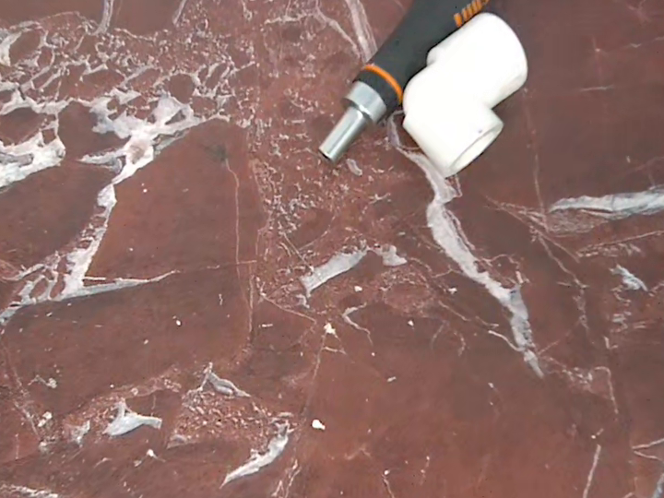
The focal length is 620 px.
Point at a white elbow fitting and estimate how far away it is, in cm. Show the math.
Pixel: (476, 69)
Edges: (412, 137), (521, 46)
Size in the image = √((521 - 412)² + (137 - 46)²) = 142 px
Actual size ≈ 6.1 cm
Distance = focal length · actual size / size in the image = 620 · 6.1 / 142 = 26.6 cm
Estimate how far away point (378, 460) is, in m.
0.270
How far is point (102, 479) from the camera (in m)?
0.276
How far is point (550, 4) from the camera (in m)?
0.327
